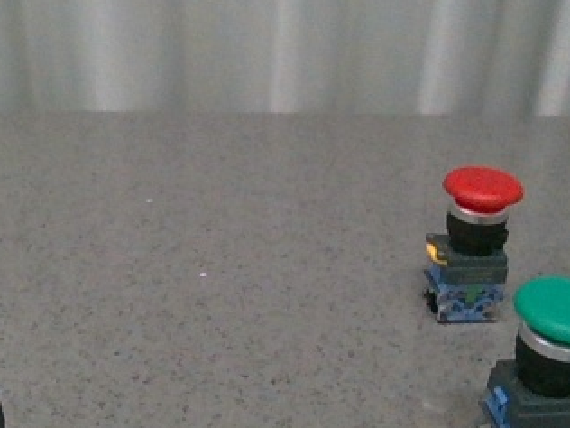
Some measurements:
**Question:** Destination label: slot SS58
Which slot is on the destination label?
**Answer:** The destination label says slot SS58.

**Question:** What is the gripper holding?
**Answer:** Nothing that can be seen.

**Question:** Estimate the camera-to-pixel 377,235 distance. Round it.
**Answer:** 0.47 meters

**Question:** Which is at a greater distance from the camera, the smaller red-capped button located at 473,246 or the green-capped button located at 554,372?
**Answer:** The smaller red-capped button

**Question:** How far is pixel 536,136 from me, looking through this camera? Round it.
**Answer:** 0.65 meters

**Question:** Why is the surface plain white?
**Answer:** It isn't plain white; it's a speckled grey.

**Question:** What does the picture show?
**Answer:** Two mushroom-style push buttons, one red and one green, stand on a speckled grey surface with a pale, curtain-like backdrop behind.

